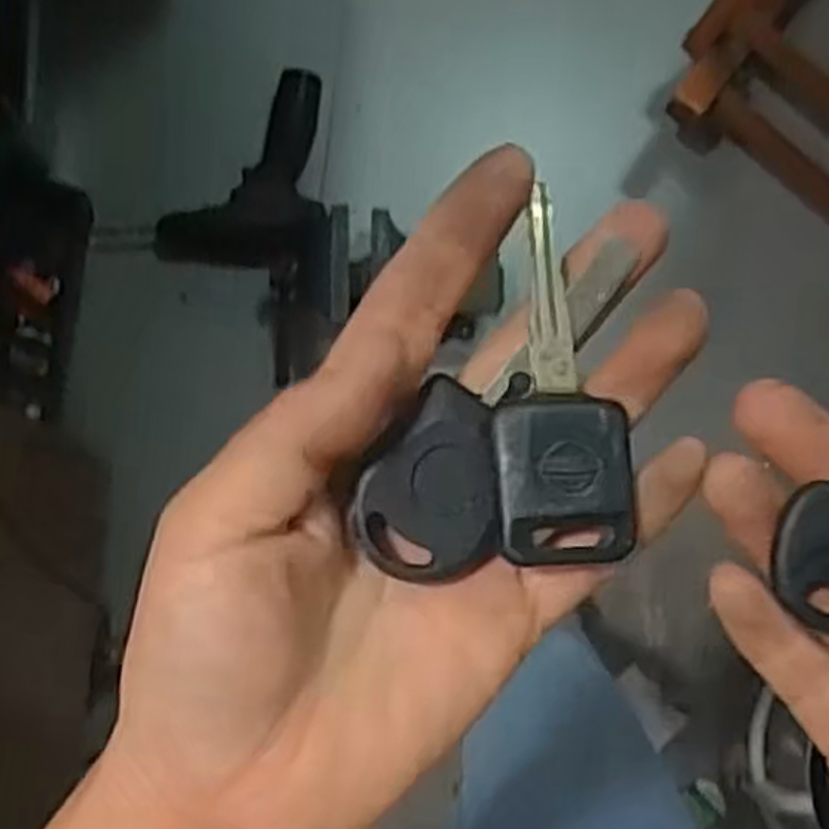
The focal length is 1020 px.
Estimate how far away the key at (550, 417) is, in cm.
20.9
